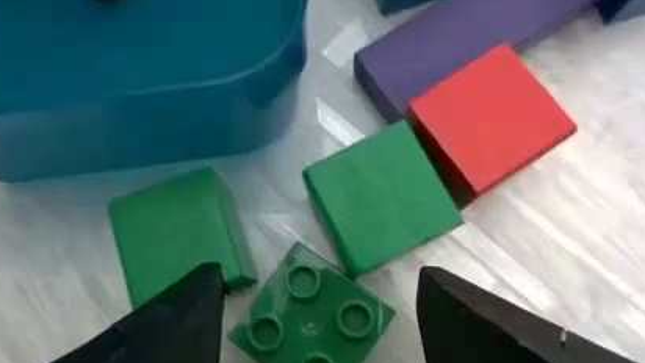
Input: Is the point at (282, 302) less than 6 centimetres away from where the picture was taken?
Output: No
Input: Is the point at (641, 255) less than 20 centimetres away from where the picture was taken?
Output: Yes
Input: Is the point at (367, 89) less than 8 centimetres away from where the picture was taken?
Output: No
Input: Is the point at (378, 316) less than 20 centimetres away from where the picture was taken?
Output: Yes
Input: Is the point at (626, 226) less than 23 centimetres away from where the picture was taken?
Output: Yes
Input: Is the point at (622, 107) less than 12 centimetres away from where the picture was taken?
Output: No
Input: The point at (533, 113) — depth? Don't use digits.
Output: Thirteen centimetres
Input: what's the real distance the point at (367, 89) to the point at (626, 226)
Don't use digits.
Output: Nine centimetres
